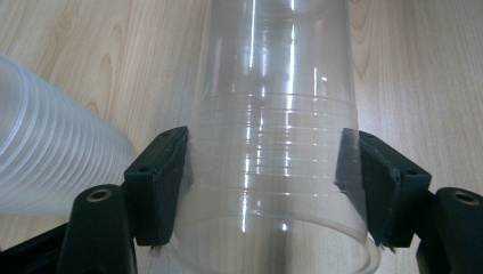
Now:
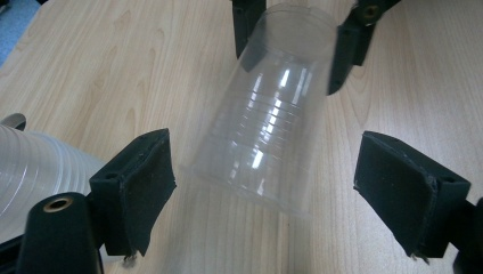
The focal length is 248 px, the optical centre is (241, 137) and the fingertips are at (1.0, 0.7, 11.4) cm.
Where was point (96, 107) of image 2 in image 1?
[63, 52]
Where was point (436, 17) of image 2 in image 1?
out of view
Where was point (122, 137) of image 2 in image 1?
[96, 85]
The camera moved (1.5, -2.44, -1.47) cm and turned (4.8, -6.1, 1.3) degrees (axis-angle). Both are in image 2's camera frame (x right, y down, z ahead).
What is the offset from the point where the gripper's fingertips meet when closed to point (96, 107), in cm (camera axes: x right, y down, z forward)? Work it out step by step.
In image 1: (63, 52)
Lens distortion: small
Without the rotation = (63, 52) rotated by (-4.8, 6.1, -1.3) degrees = (102, 83)
Parallax in y = 83 - 107 = -24 px
Pixels from centre = 83 - 137 = -54 px
Depth = (focal length · move down - pixels from centre · move ahead) / parallax = (248 · (-2.44) - (-54) · (-1.47)) / (-24) = (-605.12 - 79.38) / (-24) = -684.5 / (-24) = 28.5 cm
Right of the camera = (x - centre x) · depth / focal length = (96 - 241) · 28.5 / 248 = -16.7 cm
Down from the camera = (y - centre y) · depth / focal length = (107 - 137) · 28.5 / 248 = -3.4 cm
From the fingertips = (right, down, depth) - fingertips = (-16.7, -3.4, 28.5) - (1.0, 0.7, 11.4) = (-17.7, -4.1, 17.1) cm
Between the fingers? no
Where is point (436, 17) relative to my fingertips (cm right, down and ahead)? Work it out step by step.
In image 1: out of view, so can't triangulate
Depth ≈ 22.4 cm
Right of the camera ≈ 17.8 cm
Down from the camera ≈ -10.9 cm
From the fingertips = (right, down, depth) - fingertips = (17.8, -10.9, 22.4) - (1.0, 0.7, 11.4) = (16.8, -11.6, 11.0) cm
Between the fingers? no
